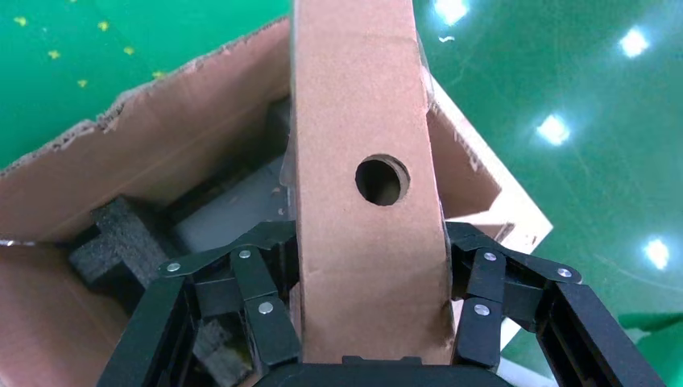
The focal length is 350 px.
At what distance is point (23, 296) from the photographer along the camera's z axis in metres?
0.33

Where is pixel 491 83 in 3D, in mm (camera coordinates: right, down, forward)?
(273, -210, 645)

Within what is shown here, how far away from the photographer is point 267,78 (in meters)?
0.41

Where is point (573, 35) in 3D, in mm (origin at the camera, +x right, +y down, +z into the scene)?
(454, -322, 689)

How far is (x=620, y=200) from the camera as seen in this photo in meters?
0.67

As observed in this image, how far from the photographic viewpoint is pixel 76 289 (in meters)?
0.40

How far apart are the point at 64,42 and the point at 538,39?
31.92 inches

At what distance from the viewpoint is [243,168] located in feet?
1.82

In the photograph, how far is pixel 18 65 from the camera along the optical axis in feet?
1.65

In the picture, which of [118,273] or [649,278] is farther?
[649,278]

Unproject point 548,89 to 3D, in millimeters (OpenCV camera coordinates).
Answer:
(390, -207, 666)

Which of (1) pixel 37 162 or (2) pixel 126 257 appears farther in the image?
(2) pixel 126 257

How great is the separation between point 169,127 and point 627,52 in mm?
862

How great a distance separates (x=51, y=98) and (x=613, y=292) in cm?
99.5

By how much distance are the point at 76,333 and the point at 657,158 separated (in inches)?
39.02

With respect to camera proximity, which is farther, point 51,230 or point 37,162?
point 51,230

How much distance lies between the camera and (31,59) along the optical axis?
0.51m

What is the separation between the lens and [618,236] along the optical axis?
665mm

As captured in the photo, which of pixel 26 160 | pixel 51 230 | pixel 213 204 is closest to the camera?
pixel 26 160

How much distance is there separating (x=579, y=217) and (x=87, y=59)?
873mm

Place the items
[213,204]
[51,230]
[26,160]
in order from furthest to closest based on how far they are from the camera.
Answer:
[213,204]
[51,230]
[26,160]

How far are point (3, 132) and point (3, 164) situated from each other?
4.5cm

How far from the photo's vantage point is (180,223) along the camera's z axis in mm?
522
